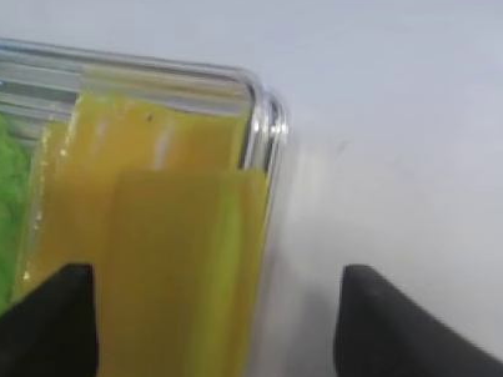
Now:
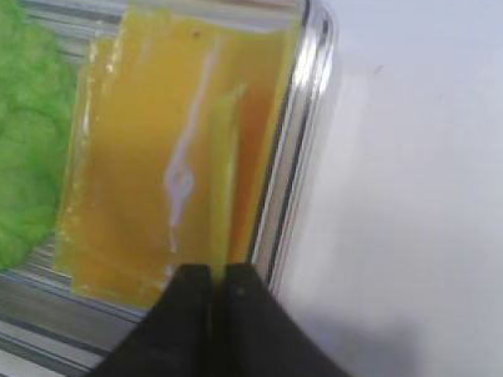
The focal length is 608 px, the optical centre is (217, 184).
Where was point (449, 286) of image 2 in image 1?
hidden
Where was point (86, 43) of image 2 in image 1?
[40, 126]
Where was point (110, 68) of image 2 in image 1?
[63, 151]
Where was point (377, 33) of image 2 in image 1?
[330, 110]
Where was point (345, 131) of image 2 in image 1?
[303, 208]
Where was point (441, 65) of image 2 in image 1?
[393, 141]
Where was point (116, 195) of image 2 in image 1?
hidden
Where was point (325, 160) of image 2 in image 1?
[284, 237]
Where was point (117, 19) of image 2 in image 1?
[71, 101]
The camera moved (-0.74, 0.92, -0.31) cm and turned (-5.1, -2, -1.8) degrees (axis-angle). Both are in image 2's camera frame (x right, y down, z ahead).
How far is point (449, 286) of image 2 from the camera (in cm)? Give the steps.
Match in image 1: hidden, so can't triangulate
Depth by eye ≈ 20.4 cm
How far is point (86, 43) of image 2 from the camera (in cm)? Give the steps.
Match in image 1: (40, 126)
Lens distortion: small
With the camera's turn undone = (40, 126) rotated by (5.1, 2, 1.8) degrees = (63, 66)
Parallax in x = 63 - 86 = -23 px
Pixels from centre = 63 - 217 = -154 px
Depth = (focal length · move right - pixels from centre · move ahead) / parallax = (608 · (-0.74) - (-154) · (-0.31)) / (-23) = (-449.92 - 47.74) / (-23) = -497.66 / (-23) = 21.6 cm
